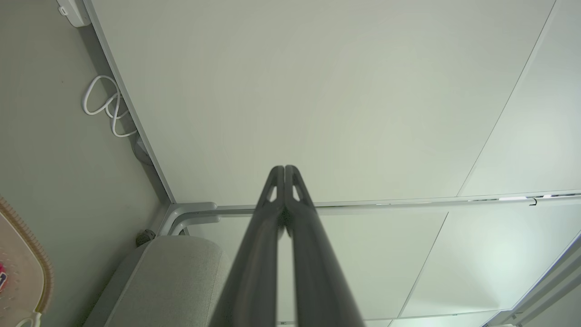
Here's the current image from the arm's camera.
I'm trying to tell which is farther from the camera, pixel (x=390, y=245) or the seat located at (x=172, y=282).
pixel (x=390, y=245)
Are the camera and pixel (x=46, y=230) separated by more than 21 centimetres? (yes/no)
yes
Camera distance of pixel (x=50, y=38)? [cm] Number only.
48.2
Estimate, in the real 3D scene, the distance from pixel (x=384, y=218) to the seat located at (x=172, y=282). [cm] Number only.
79.8
